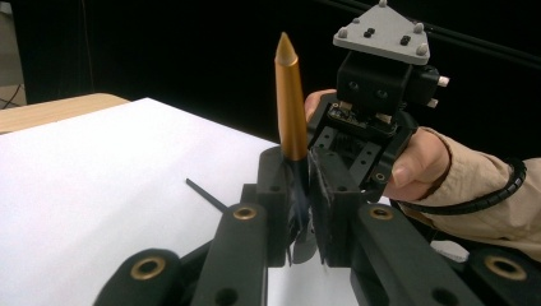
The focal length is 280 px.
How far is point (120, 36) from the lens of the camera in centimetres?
129.1

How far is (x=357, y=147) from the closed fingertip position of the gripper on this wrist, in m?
0.099

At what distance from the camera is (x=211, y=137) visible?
48.5 centimetres

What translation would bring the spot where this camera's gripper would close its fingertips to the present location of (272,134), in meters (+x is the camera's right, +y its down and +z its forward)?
(-0.003, -0.091, 1.149)

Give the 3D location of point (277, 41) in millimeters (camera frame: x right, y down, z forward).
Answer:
(26, -448, 1110)

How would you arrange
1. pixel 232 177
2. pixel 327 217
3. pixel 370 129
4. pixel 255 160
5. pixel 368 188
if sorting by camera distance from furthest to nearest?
pixel 255 160 > pixel 232 177 > pixel 370 129 > pixel 368 188 > pixel 327 217

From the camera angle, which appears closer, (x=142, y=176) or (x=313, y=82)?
(x=142, y=176)

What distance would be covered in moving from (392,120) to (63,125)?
42.0 centimetres

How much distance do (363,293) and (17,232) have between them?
27.1 centimetres

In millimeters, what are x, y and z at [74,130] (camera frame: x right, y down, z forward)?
(-271, -31, 379)

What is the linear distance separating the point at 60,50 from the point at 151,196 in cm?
120.2

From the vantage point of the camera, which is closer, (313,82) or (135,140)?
(135,140)

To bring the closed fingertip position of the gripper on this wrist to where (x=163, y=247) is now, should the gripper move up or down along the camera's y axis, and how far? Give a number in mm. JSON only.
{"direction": "down", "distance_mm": 78}

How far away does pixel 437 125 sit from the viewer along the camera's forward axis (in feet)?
3.532

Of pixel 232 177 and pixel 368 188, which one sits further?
pixel 232 177

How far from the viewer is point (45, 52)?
1084 millimetres

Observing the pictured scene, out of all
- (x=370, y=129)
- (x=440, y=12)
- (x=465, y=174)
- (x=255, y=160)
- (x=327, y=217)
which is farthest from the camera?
(x=440, y=12)

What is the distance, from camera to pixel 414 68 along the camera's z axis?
6.94 inches

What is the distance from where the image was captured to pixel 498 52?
0.950 metres

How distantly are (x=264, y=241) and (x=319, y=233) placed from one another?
0.033 meters

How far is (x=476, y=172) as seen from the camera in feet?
0.823

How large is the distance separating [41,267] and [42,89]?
126.8cm

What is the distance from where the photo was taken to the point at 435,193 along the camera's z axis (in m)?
0.249

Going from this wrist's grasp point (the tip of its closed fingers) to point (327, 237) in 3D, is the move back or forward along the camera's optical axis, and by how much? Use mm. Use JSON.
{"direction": "back", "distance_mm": 34}

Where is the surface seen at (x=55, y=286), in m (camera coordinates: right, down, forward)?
(-0.150, 0.093, 0.191)

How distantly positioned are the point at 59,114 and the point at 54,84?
955 millimetres

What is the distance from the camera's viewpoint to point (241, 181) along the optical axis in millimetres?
382
